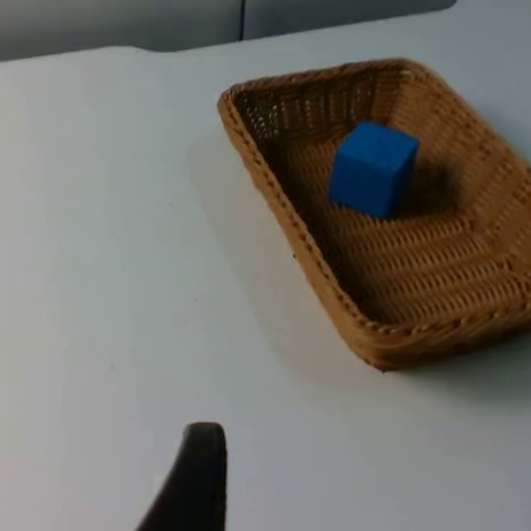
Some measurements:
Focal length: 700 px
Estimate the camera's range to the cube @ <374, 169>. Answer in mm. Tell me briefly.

From the lens, the cube @ <374, 169> is about 548 millimeters away.

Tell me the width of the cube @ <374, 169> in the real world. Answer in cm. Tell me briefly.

The span of the cube @ <374, 169> from edge to edge is 6.2 centimeters.

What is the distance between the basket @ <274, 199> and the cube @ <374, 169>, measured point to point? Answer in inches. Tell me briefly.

The actual distance between the basket @ <274, 199> and the cube @ <374, 169> is close to 3.5 inches.

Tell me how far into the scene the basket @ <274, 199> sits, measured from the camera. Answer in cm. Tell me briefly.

The basket @ <274, 199> appears at a camera distance of 51.8 centimeters.

